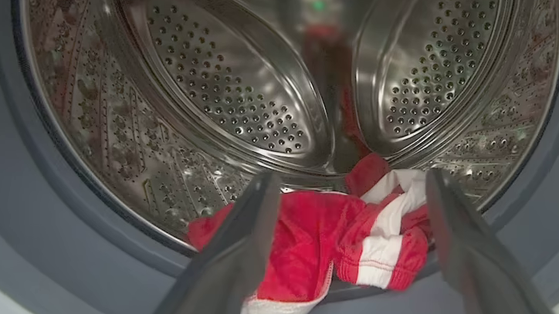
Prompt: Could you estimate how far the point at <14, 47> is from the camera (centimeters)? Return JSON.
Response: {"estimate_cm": 20.7}

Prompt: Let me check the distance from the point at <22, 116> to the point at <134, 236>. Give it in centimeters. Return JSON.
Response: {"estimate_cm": 10.4}

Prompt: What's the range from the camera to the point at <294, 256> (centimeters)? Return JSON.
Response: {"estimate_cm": 27.0}

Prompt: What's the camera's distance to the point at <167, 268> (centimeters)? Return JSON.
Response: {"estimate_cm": 28.1}

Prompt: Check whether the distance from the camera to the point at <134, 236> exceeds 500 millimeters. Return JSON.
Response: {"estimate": false}

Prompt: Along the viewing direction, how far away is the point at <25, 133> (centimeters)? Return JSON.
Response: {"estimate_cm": 22.6}

